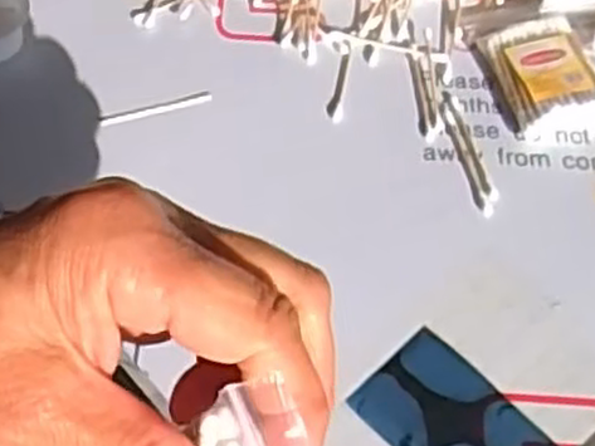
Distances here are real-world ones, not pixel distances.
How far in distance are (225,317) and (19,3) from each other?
0.406 metres

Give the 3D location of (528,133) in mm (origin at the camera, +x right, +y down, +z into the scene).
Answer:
(133, -52, 538)

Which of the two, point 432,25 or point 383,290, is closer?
point 383,290

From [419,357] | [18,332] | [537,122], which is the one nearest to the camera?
[18,332]

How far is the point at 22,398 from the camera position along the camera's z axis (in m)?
0.196

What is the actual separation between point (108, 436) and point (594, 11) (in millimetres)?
468

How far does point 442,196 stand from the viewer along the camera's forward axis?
521mm

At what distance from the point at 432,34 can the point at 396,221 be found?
0.439 feet

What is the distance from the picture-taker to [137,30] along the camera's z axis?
57.6 centimetres

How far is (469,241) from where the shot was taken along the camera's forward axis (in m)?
0.506

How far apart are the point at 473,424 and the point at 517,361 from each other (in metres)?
0.041

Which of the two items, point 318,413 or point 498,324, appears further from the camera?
point 498,324

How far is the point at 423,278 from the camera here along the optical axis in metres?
0.492

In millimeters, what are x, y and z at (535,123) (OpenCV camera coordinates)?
(135, -57, 534)

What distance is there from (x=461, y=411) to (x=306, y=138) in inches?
7.03

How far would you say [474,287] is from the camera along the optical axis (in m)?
0.489

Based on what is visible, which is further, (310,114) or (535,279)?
(310,114)

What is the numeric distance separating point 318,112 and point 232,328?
0.357 metres

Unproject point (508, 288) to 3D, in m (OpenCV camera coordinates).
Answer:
(0.109, 0.034, 0.490)

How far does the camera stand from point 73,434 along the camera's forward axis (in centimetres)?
20.1

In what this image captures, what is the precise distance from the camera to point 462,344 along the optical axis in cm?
47.2

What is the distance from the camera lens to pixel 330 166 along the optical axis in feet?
1.744

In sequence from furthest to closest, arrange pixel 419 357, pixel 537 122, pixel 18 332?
pixel 537 122, pixel 419 357, pixel 18 332
